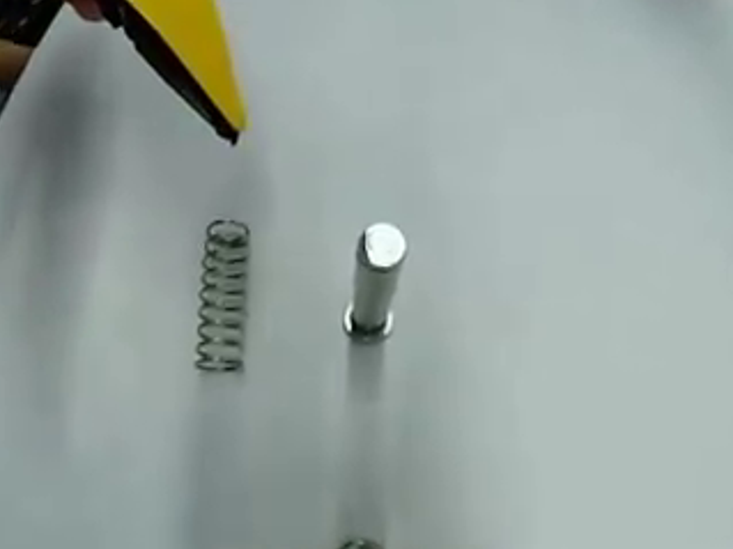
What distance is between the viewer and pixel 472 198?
0.190m

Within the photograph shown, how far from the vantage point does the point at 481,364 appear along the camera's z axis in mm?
163

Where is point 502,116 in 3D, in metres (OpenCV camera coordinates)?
(0.062, -0.075, 0.211)

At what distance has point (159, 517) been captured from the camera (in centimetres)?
13.4

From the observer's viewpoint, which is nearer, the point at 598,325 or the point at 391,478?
the point at 391,478

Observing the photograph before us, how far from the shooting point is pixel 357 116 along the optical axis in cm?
20.5

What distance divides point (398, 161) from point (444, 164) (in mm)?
19

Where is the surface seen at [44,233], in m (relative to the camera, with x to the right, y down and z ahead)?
(-0.137, -0.023, 0.176)

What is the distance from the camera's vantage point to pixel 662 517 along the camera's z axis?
0.464 feet

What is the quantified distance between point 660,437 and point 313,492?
0.432 feet

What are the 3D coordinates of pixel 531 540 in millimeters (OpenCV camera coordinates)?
(57, 87, 138)

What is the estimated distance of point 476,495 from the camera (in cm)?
14.4

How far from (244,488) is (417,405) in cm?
6.3

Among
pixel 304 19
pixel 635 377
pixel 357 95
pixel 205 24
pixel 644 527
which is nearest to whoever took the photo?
pixel 205 24

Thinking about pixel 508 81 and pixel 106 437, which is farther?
pixel 508 81

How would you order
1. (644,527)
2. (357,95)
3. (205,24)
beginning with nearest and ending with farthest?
(205,24) → (644,527) → (357,95)

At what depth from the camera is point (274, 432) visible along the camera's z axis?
0.149 meters

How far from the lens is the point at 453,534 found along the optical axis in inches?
5.44

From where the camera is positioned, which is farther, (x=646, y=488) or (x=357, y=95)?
(x=357, y=95)

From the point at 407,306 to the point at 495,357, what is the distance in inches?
1.39

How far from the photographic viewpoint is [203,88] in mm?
105

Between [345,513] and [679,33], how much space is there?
375 mm

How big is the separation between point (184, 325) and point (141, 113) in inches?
4.40
